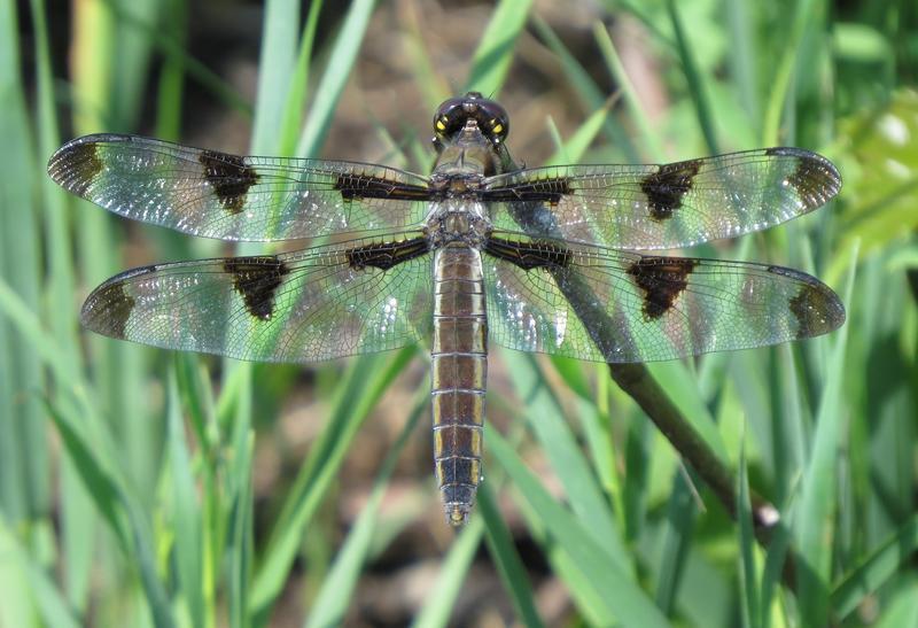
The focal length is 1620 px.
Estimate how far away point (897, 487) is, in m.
0.185
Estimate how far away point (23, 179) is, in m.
0.188
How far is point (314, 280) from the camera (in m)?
0.167
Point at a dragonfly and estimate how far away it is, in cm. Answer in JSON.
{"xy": [456, 258], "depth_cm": 16.5}
